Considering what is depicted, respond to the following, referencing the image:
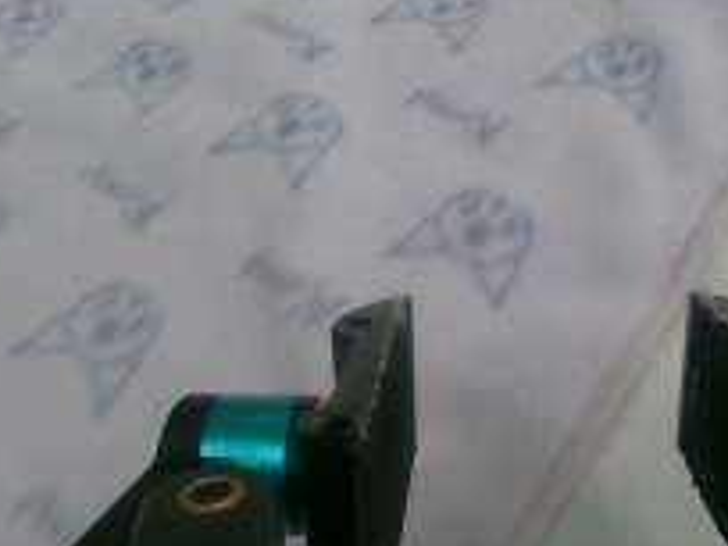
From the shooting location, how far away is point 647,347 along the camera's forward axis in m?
0.138

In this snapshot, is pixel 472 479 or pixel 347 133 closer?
pixel 472 479

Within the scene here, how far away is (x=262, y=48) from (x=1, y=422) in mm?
114

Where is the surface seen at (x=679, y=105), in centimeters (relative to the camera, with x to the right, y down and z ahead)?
(7.3, -3.9, 17.5)

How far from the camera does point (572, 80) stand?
186 millimetres

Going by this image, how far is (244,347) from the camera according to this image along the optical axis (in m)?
0.156

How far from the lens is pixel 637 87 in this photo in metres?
0.181

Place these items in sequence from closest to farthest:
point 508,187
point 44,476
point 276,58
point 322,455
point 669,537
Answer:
point 322,455 < point 669,537 < point 44,476 < point 508,187 < point 276,58

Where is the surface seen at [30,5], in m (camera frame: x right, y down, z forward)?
(-0.095, -0.077, 0.246)

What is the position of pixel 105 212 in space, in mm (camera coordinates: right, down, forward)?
(-58, -13, 187)

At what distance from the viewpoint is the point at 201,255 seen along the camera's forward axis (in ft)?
0.568

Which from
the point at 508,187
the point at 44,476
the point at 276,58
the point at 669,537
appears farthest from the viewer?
the point at 276,58

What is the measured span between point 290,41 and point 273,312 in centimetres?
8.8

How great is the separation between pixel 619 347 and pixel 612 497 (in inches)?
1.17

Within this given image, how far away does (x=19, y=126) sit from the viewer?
21.2cm

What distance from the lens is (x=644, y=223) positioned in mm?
156

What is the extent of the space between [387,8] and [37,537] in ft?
0.502

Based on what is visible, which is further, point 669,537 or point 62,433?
point 62,433

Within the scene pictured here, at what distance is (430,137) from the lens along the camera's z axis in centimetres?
18.3

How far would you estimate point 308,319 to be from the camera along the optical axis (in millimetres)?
158

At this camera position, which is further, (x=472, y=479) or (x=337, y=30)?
(x=337, y=30)

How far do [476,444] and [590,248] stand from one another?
1.93 inches

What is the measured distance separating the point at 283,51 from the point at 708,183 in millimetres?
114
